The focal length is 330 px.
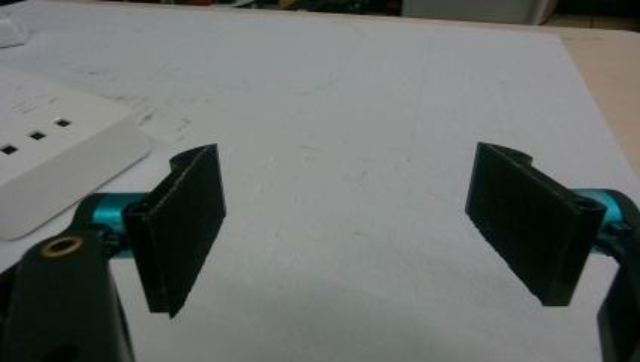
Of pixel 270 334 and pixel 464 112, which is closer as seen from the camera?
pixel 270 334

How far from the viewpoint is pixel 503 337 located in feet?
0.383

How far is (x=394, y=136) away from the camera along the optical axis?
0.695 feet

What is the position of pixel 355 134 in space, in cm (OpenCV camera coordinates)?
(2.3, -3.0, 21.5)

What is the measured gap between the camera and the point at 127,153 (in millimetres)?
194

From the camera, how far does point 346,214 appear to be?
0.538 feet

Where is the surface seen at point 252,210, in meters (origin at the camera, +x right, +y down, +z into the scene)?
(-0.034, 0.015, 0.169)

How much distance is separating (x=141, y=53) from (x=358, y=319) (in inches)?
14.01

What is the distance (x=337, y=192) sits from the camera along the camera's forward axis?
0.577ft

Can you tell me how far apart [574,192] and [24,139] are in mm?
239

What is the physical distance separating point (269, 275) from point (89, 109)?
15.3cm

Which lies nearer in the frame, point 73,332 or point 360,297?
point 73,332

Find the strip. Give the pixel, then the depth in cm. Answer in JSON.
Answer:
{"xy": [52, 162], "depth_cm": 16.1}

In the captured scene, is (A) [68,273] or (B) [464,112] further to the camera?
(B) [464,112]

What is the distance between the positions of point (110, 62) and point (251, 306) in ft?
1.057

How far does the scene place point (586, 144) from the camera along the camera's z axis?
0.647ft

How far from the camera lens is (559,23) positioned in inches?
75.62

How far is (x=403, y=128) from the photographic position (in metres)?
0.217
